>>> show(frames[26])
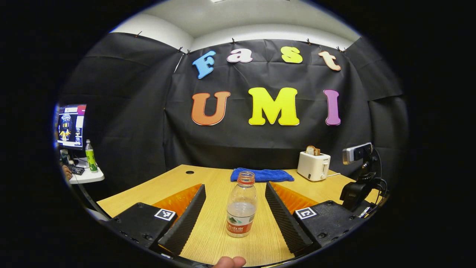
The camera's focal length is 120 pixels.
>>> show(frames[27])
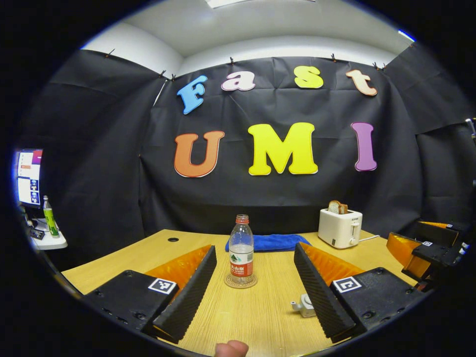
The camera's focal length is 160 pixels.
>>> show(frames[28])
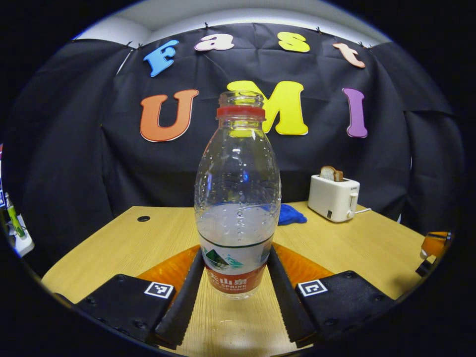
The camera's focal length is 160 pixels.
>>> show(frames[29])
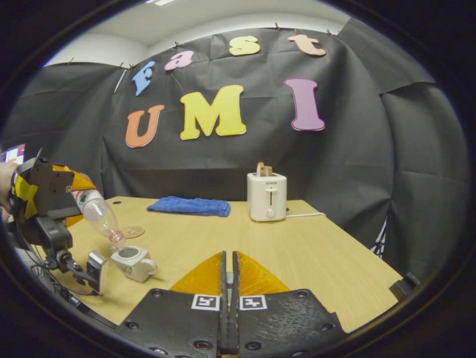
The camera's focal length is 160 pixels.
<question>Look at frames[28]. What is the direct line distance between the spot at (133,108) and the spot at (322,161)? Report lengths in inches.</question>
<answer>38.0</answer>
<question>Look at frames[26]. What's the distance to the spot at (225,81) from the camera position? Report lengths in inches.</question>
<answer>32.4</answer>
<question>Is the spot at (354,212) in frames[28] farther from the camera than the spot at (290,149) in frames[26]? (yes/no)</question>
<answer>no</answer>
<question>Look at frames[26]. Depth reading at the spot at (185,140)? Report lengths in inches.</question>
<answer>32.4</answer>
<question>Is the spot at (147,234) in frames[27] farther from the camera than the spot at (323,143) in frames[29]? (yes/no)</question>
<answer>yes</answer>
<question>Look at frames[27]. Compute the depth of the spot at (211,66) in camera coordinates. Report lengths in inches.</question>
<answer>37.6</answer>
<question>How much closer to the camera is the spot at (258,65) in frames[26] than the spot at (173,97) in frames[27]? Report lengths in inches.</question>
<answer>7.9</answer>
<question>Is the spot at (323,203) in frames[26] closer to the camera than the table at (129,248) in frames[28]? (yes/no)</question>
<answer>yes</answer>
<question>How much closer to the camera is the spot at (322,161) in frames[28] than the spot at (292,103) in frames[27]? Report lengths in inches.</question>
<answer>5.4</answer>
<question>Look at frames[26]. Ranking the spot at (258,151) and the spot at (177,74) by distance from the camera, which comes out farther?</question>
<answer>spot at (177,74)</answer>
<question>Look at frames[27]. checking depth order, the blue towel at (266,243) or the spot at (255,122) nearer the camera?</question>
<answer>blue towel at (266,243)</answer>
